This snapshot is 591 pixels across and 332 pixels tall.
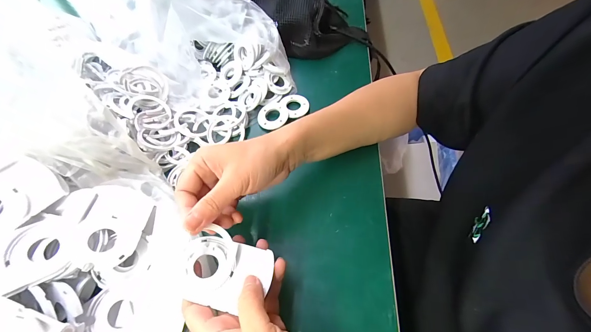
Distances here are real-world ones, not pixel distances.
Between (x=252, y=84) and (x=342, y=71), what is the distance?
0.154 meters

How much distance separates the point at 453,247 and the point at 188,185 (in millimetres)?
293

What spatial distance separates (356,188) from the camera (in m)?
0.332

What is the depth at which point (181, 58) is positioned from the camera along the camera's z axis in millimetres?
420

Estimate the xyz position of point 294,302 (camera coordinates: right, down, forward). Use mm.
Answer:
(-1, 137, 269)

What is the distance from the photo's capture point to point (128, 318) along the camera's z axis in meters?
0.248

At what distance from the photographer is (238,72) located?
16.79 inches

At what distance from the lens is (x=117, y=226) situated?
0.867 feet

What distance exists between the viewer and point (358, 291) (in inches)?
10.62

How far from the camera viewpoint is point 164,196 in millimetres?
287

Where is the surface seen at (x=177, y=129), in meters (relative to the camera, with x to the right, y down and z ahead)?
(-0.158, -0.049, 0.355)

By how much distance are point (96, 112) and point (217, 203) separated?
0.172m

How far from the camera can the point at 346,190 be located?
329 millimetres

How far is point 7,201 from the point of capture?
24.8cm

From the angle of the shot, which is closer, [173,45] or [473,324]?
[473,324]

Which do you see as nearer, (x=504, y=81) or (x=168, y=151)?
(x=504, y=81)

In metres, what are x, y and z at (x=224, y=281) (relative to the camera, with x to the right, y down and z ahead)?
(-0.062, 0.100, 0.232)

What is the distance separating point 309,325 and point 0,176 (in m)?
0.328

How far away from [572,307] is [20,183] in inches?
18.19

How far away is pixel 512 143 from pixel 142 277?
0.356m

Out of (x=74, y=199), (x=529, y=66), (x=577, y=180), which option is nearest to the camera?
(x=577, y=180)

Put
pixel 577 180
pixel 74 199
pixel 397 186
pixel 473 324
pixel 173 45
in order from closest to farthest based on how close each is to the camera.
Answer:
1. pixel 577 180
2. pixel 473 324
3. pixel 74 199
4. pixel 173 45
5. pixel 397 186

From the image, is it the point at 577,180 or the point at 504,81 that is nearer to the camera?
the point at 577,180
